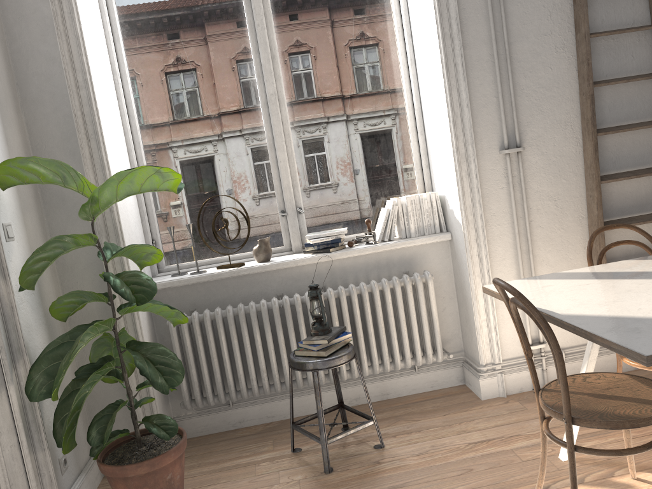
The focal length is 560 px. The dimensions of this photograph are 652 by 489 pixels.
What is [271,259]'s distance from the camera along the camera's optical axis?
3371 mm

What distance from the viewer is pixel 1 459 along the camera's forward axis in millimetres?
2156

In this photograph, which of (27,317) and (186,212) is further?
(186,212)

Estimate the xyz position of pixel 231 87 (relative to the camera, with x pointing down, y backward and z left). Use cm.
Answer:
(-97, -338, 57)

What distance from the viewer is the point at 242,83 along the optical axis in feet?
11.1

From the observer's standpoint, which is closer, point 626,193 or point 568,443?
point 568,443

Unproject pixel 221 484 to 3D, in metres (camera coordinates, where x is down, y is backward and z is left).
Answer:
(1.13, -2.71, 0.50)

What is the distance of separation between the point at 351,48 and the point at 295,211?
105cm

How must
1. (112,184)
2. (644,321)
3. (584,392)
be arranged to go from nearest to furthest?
(644,321) → (584,392) → (112,184)

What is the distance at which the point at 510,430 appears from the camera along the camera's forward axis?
110 inches

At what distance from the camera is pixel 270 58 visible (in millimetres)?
3343

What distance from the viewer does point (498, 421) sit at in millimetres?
2904

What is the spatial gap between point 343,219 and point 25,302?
1.82 metres

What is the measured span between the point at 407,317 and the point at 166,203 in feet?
5.23

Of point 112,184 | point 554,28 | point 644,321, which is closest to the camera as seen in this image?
point 644,321

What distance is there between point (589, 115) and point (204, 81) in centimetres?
217

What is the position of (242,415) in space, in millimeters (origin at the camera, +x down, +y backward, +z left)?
(977, -3323, 489)

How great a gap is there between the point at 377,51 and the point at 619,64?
1.36m

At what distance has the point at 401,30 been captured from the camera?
135 inches

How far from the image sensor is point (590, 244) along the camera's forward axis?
272cm

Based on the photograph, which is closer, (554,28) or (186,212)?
(554,28)

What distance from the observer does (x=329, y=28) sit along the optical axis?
3.41 metres

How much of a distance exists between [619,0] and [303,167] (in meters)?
1.97
